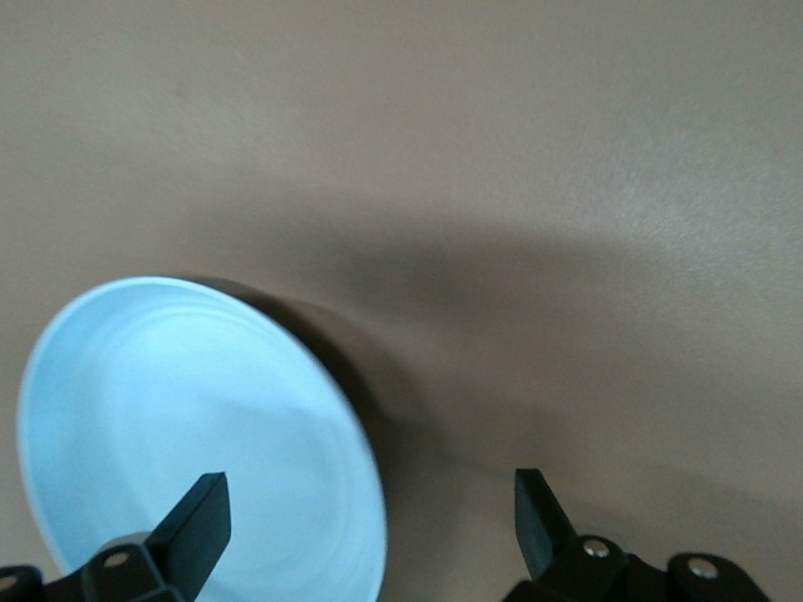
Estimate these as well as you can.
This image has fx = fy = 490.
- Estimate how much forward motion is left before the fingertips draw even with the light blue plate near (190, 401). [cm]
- 8 cm
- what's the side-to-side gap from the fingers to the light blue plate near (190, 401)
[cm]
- Left by 10 cm
